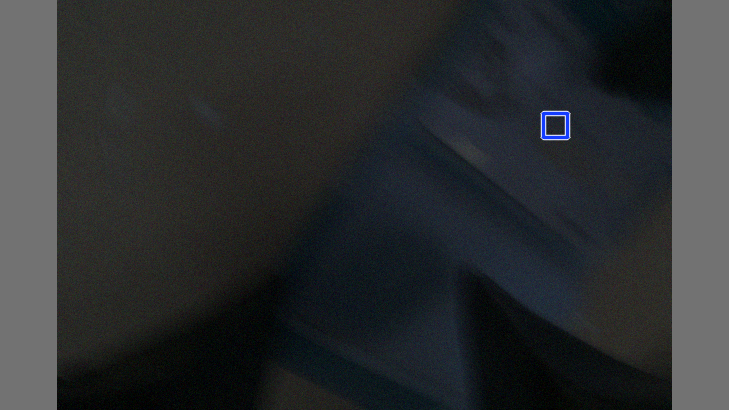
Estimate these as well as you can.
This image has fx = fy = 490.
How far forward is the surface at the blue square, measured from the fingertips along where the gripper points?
43 mm ahead.
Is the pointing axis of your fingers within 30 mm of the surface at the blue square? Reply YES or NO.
NO.
